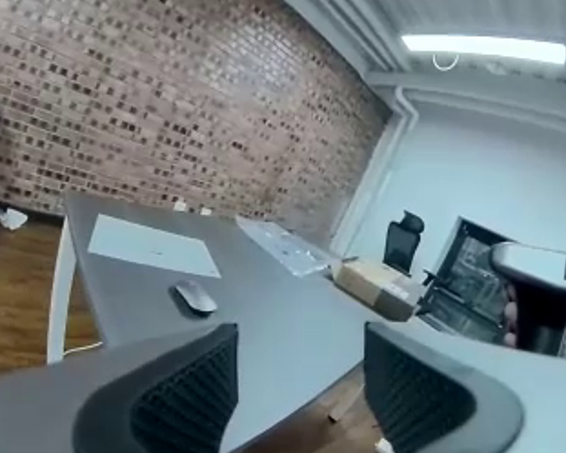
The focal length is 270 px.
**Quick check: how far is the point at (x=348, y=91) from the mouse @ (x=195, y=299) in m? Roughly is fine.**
2.9 m.

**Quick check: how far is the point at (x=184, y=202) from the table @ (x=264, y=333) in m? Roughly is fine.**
1.9 m.

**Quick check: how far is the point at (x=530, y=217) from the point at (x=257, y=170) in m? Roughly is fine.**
2.8 m.

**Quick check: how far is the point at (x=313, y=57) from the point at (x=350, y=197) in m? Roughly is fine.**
1.9 m.

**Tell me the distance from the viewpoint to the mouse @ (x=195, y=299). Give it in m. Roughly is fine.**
0.5 m.

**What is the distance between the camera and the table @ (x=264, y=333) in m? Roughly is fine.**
0.6 m.

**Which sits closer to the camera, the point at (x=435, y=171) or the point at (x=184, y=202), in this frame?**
The point at (x=184, y=202).

